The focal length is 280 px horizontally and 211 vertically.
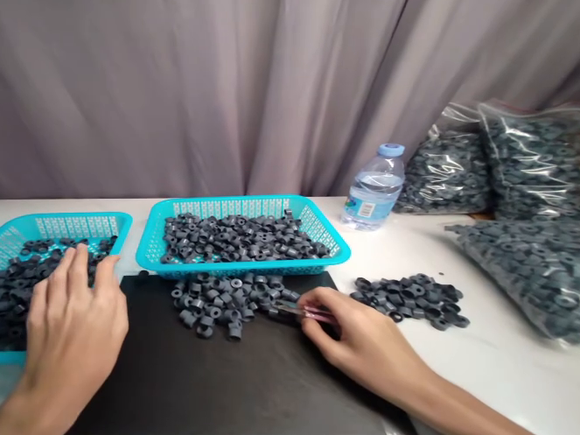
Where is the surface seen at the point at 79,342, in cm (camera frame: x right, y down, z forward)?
(-16.6, 13.5, 20.2)

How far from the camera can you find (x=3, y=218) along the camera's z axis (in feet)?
1.513

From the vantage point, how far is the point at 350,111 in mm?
502

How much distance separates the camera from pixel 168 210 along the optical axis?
1.532ft

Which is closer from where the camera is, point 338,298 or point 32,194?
point 338,298

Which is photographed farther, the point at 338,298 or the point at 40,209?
the point at 40,209

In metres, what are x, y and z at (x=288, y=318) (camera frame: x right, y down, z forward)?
(-0.006, 0.156, 0.357)

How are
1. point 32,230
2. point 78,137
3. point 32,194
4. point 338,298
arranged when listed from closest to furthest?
1. point 338,298
2. point 32,230
3. point 78,137
4. point 32,194

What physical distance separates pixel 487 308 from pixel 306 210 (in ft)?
0.873

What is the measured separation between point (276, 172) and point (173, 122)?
0.790ft

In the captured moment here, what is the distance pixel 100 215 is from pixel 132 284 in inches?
6.46

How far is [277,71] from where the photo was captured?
395 millimetres

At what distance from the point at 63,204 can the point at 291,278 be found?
0.528 m

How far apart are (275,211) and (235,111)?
24.6cm

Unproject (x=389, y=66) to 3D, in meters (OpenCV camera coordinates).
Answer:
(0.145, -0.301, 0.446)

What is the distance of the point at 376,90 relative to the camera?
1.561 ft

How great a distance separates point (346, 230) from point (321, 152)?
0.670ft

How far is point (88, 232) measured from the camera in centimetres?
41.2

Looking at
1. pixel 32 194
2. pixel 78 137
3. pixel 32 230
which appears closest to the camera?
pixel 32 230

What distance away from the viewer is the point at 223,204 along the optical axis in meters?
0.499

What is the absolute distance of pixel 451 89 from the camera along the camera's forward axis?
505mm

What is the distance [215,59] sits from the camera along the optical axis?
372 mm

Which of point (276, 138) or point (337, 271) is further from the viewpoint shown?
point (276, 138)
